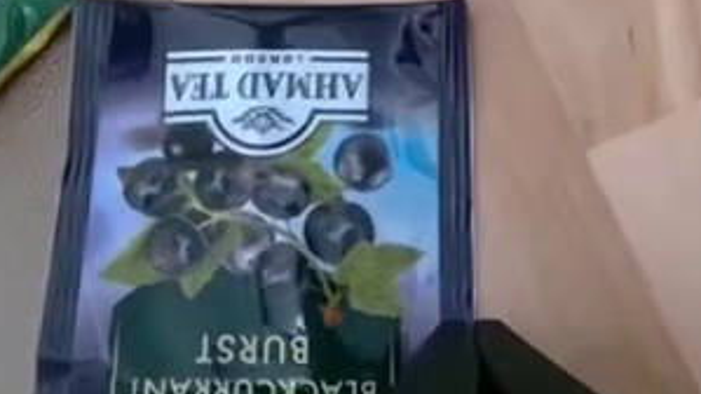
Q1. Pick the farther one: pixel x=111, y=76 or pixel x=350, y=374.
A1. As for pixel x=111, y=76 and pixel x=350, y=374, the farther away is pixel x=111, y=76.

Q2. Give me the depth of pixel x=657, y=390. Roughly is fine.
A2. The camera's distance to pixel x=657, y=390 comes out to 10 cm.

Q3. Camera distance of pixel x=338, y=343? Roughly is fine.
A3. The estimated depth of pixel x=338, y=343 from the camera is 10 cm.

Q4. I want to know how far pixel x=92, y=252 is from the camera. Roughly is fine.
A4. In camera coordinates, pixel x=92, y=252 has a depth of 12 cm.

